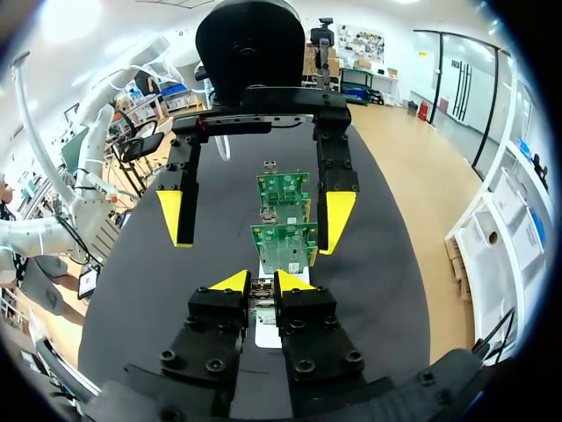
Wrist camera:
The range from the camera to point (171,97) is 343.8 centimetres.
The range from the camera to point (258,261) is 30.4 centimetres.
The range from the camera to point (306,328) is 6.6 centimetres.
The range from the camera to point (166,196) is 11.1 centimetres.
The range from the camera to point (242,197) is 41.5 centimetres.
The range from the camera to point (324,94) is 11.3 centimetres.
